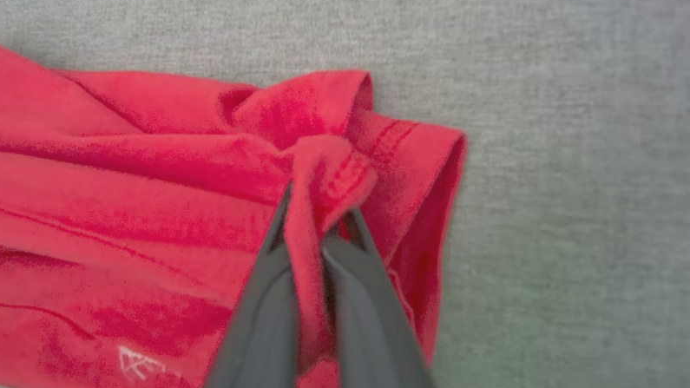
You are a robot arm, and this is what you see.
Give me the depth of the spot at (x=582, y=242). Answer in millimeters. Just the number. 119
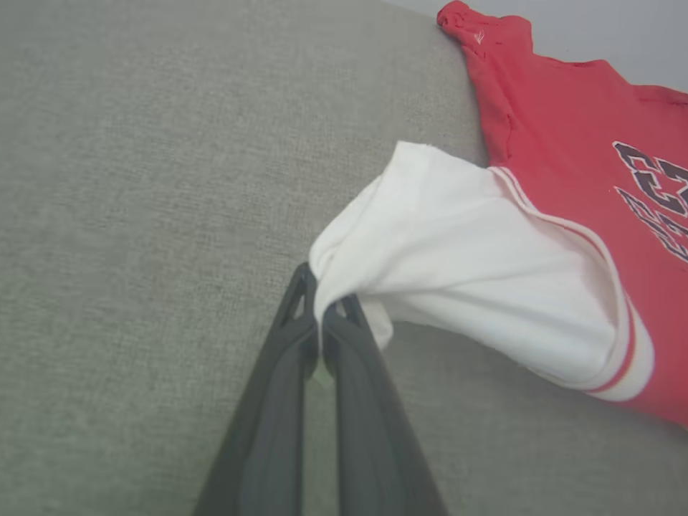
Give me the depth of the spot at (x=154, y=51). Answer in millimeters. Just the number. 218
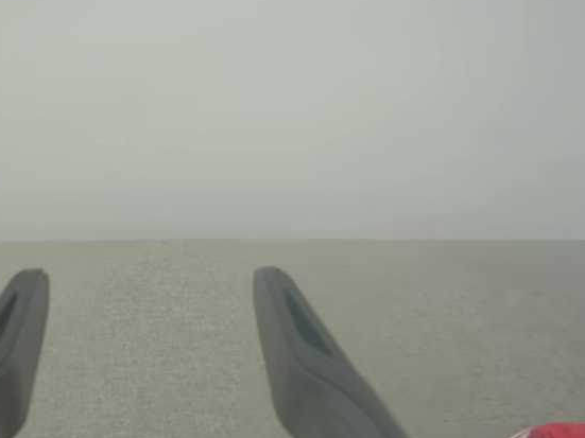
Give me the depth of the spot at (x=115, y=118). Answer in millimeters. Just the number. 545
